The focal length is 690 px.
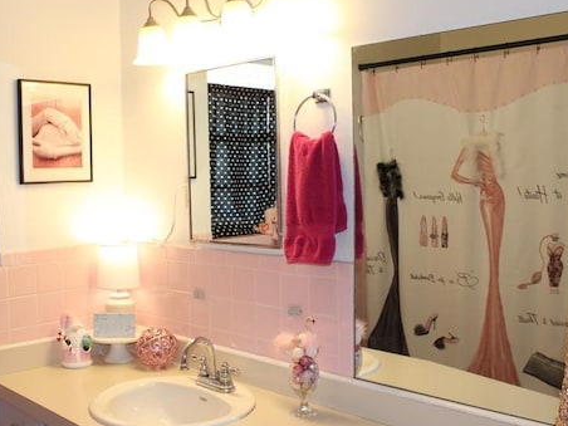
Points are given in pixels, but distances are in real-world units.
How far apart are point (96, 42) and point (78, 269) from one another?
856 mm

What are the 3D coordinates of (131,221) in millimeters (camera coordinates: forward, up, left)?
(2636, -34, 590)

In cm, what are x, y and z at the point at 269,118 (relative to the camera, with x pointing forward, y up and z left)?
(212, 29, 5)

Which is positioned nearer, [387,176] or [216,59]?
[387,176]

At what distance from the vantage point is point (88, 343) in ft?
7.96

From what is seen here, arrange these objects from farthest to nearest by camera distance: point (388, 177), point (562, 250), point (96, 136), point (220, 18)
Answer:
point (96, 136)
point (220, 18)
point (388, 177)
point (562, 250)

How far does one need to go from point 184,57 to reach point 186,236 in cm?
62

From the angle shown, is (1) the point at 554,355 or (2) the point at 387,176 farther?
(2) the point at 387,176

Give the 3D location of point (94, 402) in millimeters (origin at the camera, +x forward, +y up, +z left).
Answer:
(2007, -563, 560)

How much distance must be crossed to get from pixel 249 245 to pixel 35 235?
0.80 m

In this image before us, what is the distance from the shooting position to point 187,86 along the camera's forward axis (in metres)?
2.36

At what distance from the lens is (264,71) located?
2130 mm

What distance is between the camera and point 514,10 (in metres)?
1.60

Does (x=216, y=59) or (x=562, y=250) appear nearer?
(x=562, y=250)

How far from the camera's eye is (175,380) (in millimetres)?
2251

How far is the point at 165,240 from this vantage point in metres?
2.51

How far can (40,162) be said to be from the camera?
7.91ft

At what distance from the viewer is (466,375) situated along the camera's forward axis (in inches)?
67.5

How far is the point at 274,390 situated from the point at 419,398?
20.1 inches

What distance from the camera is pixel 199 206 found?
7.78 feet

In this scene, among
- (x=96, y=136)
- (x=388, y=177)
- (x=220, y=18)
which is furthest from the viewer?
(x=96, y=136)

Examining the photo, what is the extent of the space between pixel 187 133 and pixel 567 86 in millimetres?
1271

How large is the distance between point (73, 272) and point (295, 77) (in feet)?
3.70
